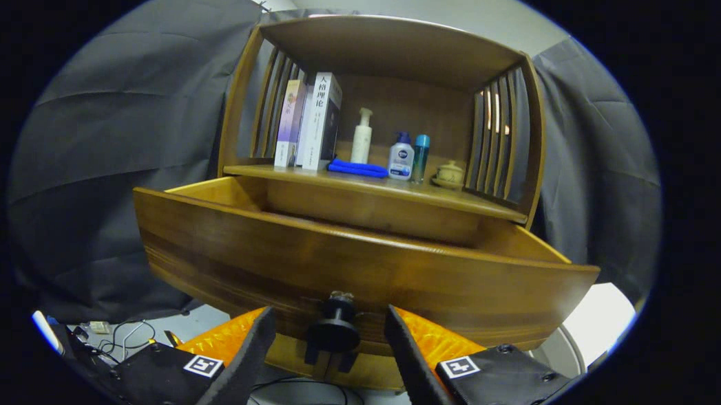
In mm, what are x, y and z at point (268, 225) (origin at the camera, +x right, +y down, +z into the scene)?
(-62, 17, 142)

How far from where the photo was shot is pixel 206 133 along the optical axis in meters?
0.775

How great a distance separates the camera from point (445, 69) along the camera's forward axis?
464 mm

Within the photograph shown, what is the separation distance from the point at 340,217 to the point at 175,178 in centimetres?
73.8

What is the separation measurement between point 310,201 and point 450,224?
0.293m

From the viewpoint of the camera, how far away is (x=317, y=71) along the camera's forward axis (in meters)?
0.596

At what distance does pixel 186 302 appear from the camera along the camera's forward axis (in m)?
0.730

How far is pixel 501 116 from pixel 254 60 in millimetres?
563

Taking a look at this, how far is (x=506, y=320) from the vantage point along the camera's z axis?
138 millimetres

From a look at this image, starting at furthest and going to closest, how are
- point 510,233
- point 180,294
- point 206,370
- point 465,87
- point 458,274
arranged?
point 180,294
point 465,87
point 510,233
point 458,274
point 206,370

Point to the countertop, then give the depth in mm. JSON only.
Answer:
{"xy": [372, 188], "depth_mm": 348}

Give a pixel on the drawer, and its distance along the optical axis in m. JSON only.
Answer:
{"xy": [358, 269], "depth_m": 0.140}

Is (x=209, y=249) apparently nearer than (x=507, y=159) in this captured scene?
Yes

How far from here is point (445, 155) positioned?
64.4 centimetres

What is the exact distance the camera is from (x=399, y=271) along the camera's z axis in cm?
13.7

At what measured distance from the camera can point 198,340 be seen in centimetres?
6.9

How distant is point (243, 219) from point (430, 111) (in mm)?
663

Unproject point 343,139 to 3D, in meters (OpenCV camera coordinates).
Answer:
(-0.049, -0.222, 0.669)

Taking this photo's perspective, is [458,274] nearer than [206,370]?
No

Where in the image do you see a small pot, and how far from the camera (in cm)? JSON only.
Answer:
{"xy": [449, 172], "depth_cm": 56.6}
